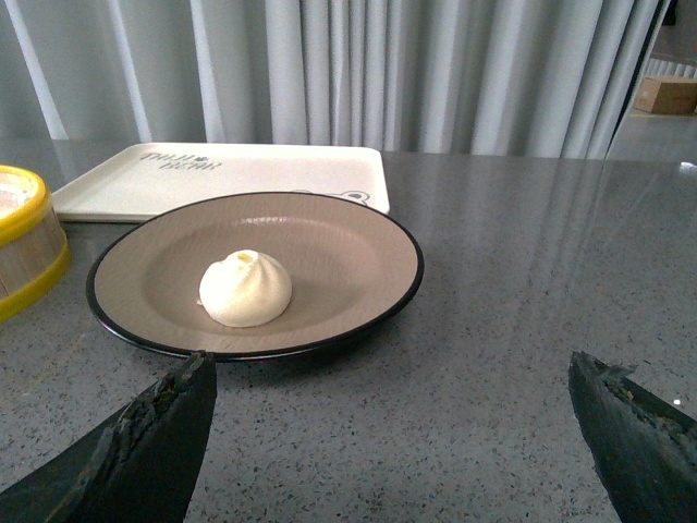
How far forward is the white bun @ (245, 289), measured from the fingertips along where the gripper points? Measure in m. About 0.143 meters
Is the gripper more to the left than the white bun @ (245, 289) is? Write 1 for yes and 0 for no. 0
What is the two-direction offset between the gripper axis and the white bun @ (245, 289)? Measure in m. Left: 0.070 meters / down: 0.072 meters
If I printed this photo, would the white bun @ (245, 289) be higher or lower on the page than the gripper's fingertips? Higher
